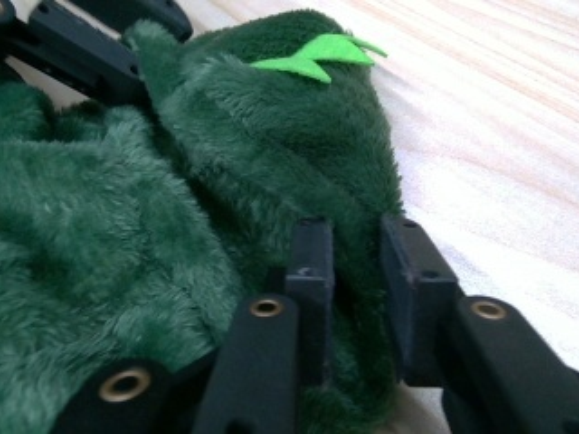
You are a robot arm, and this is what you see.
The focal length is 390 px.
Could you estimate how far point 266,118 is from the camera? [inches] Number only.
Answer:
3
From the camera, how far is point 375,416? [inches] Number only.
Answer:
3
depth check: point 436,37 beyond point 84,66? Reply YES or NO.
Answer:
YES.
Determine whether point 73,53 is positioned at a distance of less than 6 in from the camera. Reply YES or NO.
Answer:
YES.
